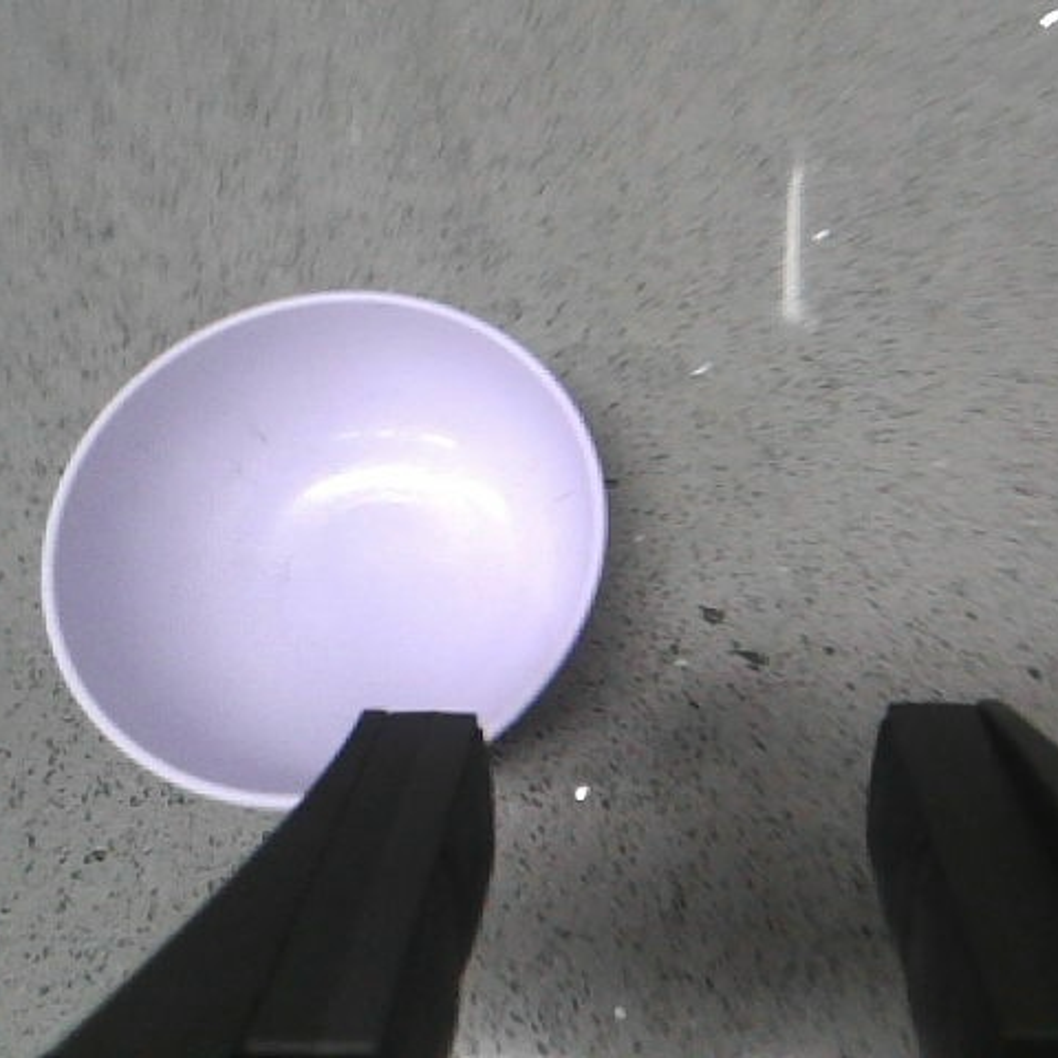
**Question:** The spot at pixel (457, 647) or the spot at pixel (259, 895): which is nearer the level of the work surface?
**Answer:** the spot at pixel (457, 647)

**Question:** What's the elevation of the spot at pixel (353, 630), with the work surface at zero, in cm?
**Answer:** 1.6 centimetres

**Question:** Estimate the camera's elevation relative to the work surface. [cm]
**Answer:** 30.8 centimetres

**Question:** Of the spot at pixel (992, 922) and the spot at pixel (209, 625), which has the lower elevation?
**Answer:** the spot at pixel (209, 625)

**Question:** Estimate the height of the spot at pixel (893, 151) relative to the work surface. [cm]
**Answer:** 0.0 centimetres

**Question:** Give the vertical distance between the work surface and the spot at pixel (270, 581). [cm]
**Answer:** 1.7 centimetres

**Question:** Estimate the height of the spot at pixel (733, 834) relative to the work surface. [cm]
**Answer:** 0.0 centimetres

